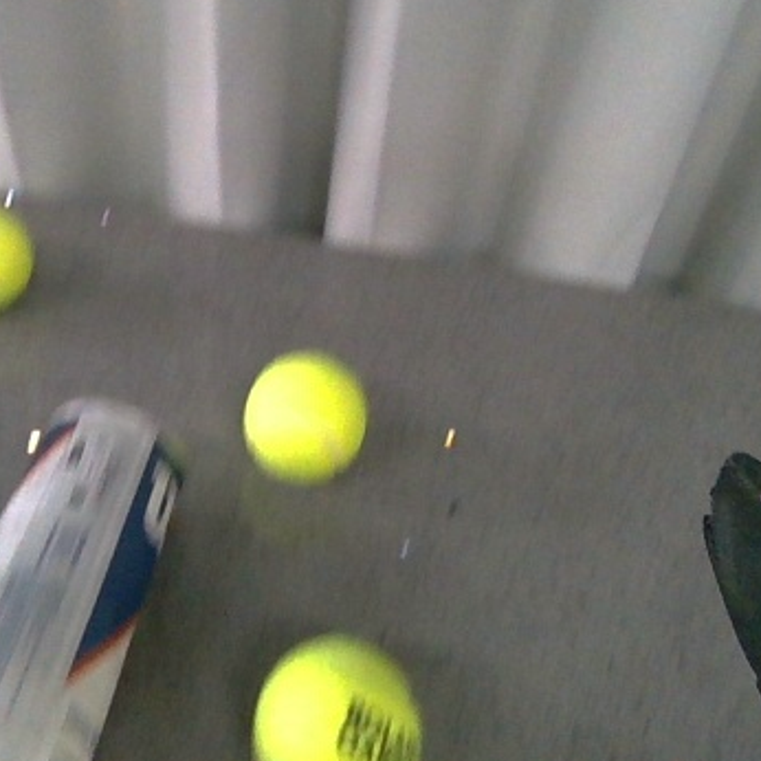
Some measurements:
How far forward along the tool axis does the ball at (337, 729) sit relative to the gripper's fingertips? 5.1 in
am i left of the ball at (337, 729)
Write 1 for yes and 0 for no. 1
